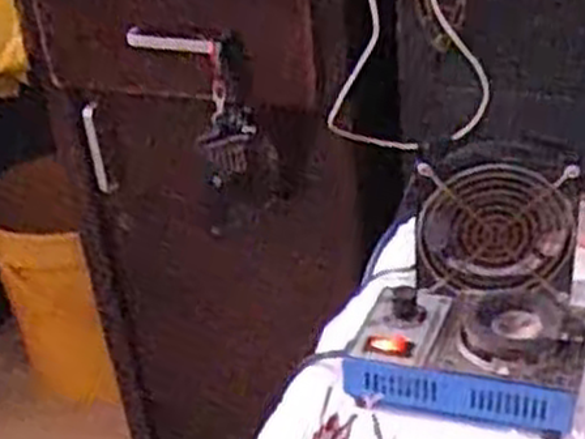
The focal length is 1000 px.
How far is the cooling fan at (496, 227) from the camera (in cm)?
73.2
